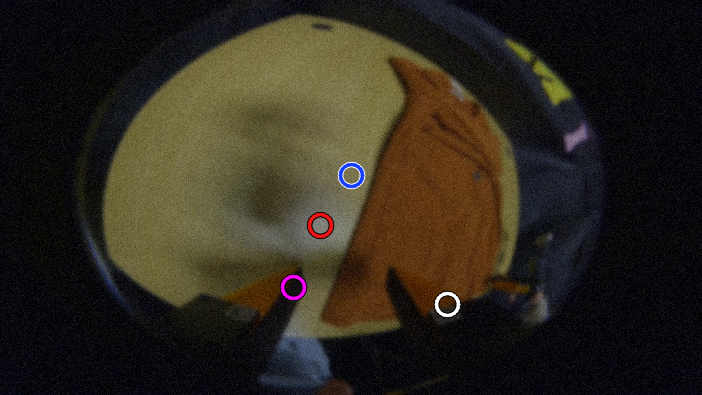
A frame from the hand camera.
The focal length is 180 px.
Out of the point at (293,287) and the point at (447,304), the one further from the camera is the point at (293,287).
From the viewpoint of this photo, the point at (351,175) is 177 millimetres away.
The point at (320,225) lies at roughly 163 millimetres from the camera.
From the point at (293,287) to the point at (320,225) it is 71 millimetres.
